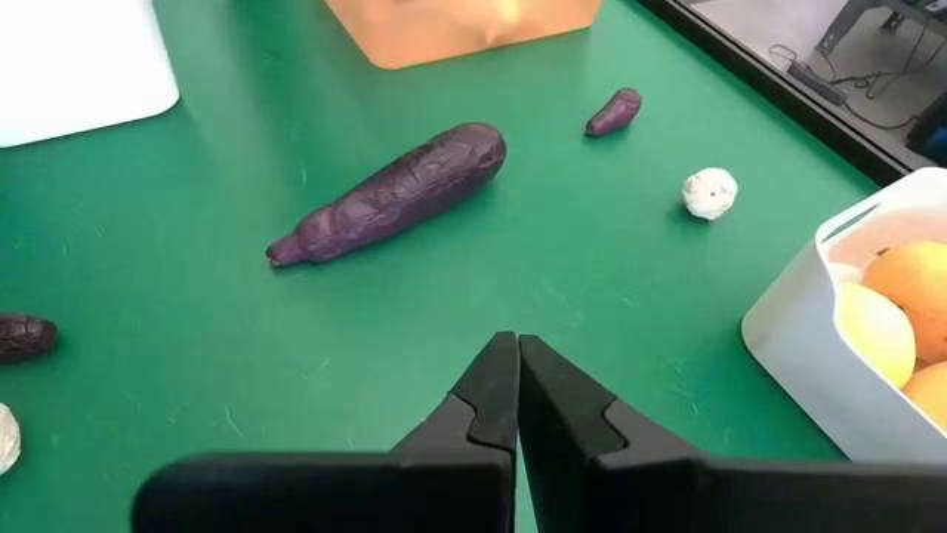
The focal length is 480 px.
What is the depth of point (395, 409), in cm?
23.5
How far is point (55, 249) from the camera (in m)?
0.264
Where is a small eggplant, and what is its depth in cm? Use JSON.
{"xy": [27, 332], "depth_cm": 22.0}
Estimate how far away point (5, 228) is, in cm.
26.9
